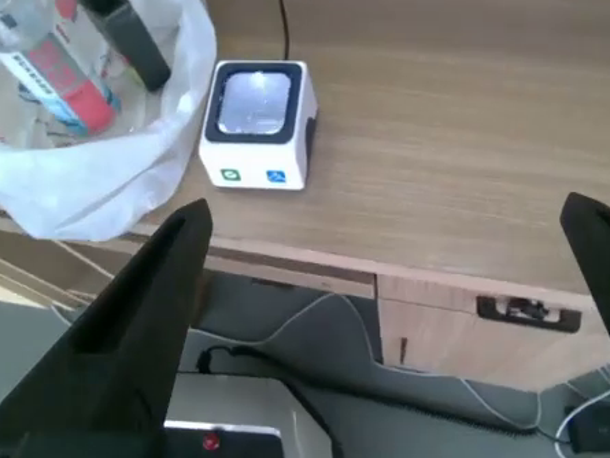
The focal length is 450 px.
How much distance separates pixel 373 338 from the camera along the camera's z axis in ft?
3.510

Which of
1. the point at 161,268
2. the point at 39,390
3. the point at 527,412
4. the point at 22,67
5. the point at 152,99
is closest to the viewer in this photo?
the point at 39,390

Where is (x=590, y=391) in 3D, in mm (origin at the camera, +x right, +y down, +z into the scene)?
(674, 386, 987)

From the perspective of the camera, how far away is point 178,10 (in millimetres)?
553

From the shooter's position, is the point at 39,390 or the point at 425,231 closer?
the point at 39,390

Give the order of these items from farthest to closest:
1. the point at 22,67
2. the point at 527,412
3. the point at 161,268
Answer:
1. the point at 527,412
2. the point at 22,67
3. the point at 161,268

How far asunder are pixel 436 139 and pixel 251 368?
79.8 centimetres

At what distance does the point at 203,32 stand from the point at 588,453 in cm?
112.5

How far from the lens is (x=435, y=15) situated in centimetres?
54.5

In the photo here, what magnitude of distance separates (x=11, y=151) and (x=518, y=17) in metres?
0.560

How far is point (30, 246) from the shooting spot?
39.70 inches

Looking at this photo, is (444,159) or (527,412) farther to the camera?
(527,412)

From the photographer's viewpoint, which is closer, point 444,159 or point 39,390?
point 39,390

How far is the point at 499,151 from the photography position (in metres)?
0.439

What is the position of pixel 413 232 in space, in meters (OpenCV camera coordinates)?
(0.101, 0.003, 0.412)

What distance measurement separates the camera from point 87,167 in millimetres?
425

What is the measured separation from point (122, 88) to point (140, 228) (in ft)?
0.639

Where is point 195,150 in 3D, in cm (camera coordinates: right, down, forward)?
(-11.7, -8.4, 49.2)

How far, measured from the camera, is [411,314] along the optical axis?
574 mm

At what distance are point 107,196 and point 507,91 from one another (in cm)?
42.9

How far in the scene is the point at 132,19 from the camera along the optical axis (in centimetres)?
47.5

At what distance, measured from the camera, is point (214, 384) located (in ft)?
2.918

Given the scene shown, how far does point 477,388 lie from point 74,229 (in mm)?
935
